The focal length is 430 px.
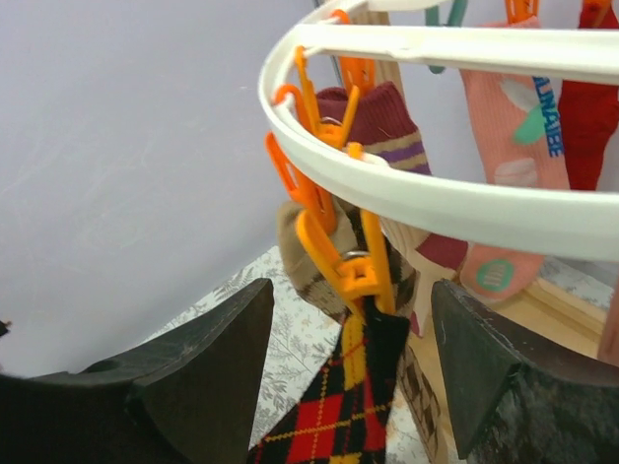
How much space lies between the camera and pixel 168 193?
2.452 feet

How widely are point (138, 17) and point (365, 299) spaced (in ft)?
2.020

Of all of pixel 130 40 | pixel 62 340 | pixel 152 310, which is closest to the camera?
pixel 130 40

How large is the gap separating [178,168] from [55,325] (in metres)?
0.331

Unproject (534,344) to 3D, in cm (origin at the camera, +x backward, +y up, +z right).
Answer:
(-8.2, -2.3, 4.6)

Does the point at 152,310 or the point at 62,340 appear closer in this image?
the point at 62,340

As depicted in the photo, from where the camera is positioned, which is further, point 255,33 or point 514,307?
point 255,33

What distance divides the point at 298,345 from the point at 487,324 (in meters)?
0.584

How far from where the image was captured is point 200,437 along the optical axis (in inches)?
3.26

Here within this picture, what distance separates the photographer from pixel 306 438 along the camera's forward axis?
0.234m

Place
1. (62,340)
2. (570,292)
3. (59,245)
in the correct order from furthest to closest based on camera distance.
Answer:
(62,340)
(59,245)
(570,292)

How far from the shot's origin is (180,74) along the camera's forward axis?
26.63 inches

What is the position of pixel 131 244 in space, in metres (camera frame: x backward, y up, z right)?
(-0.753, -0.022, -0.298)

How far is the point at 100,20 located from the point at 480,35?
0.587m

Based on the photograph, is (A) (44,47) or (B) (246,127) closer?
(A) (44,47)

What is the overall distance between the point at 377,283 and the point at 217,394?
77 mm

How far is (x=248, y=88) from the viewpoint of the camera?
0.739m

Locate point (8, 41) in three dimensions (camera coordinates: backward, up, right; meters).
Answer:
(-0.563, 0.234, -0.368)

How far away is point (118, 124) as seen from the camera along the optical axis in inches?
26.14

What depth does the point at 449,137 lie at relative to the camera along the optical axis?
0.682 metres

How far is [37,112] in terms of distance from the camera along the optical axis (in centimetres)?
60.8

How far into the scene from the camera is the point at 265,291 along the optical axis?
13.6cm

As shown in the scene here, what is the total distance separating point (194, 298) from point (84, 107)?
36.7 cm
